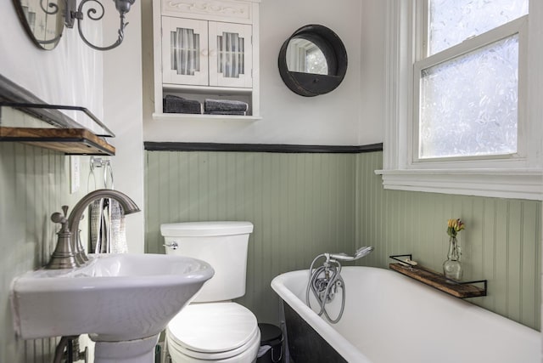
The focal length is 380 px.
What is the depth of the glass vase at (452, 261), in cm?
175.3
